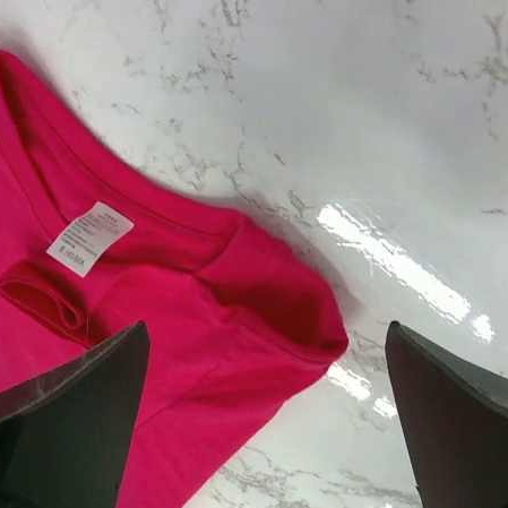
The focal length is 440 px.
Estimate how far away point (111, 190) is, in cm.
24.2
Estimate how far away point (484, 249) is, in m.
0.182
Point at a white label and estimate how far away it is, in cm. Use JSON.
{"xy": [91, 232], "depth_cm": 23.4}
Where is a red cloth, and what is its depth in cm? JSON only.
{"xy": [244, 323], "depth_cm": 22.3}
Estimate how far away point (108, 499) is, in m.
0.112
